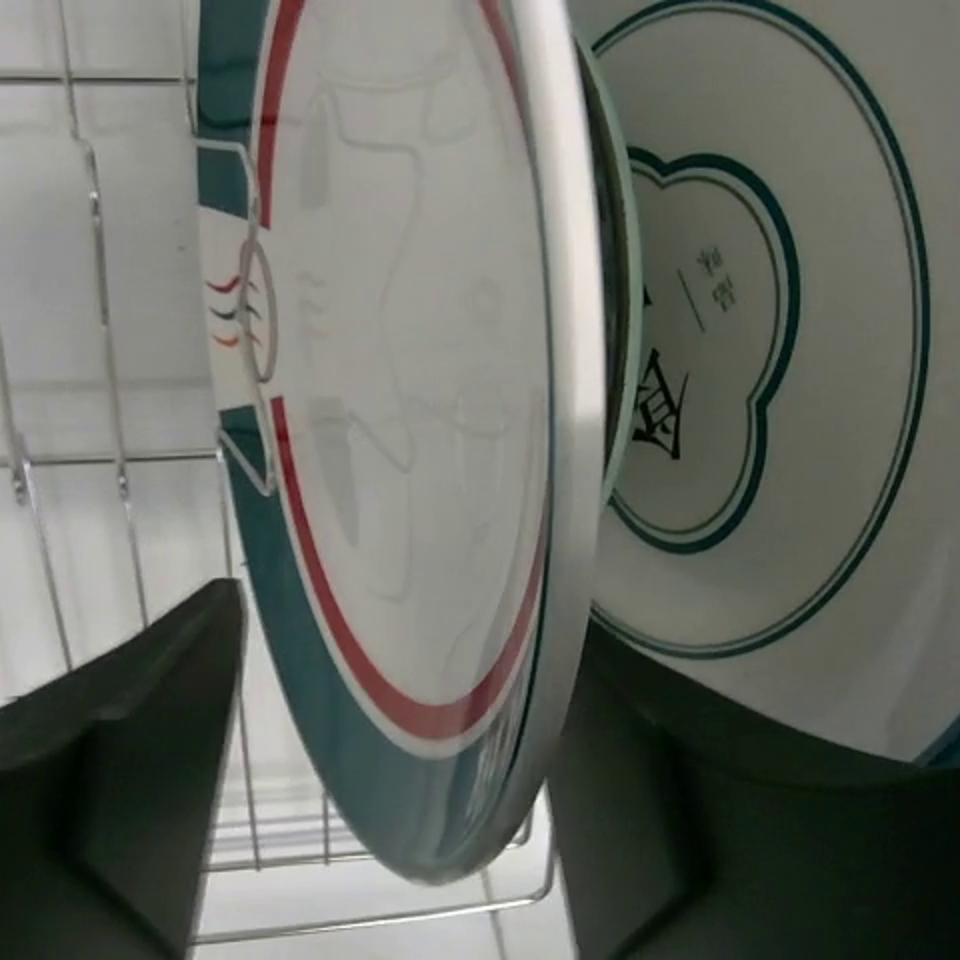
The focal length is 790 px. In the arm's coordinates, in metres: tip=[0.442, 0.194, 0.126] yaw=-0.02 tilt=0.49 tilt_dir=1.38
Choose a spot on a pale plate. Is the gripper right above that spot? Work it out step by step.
Pale plate: at (809, 541)
Where the gripper would land: (375, 603)
Offset right in the image ~ 0.071 m
Offset up in the image ~ 0.019 m
Image right, in the arm's axes = (cos(yaw), sin(yaw)) = (cos(-0.02), sin(-0.02)) = (1.000, -0.020)
Image up, in the arm's axes = (-sin(yaw), cos(yaw)) = (0.020, 1.000)
Move = offset right * image right + offset up * image up = 0.071 * (1.000, -0.020) + 0.019 * (0.020, 1.000) = (0.071, 0.018) m
Target = tip + move = (0.442, 0.194) + (0.071, 0.018) = (0.513, 0.212) m
Length of the move = sqrt(0.071**2 + 0.018**2) = 0.073 m
Lined up (within 0.02 m)? 0.073 >= 0.02, so no
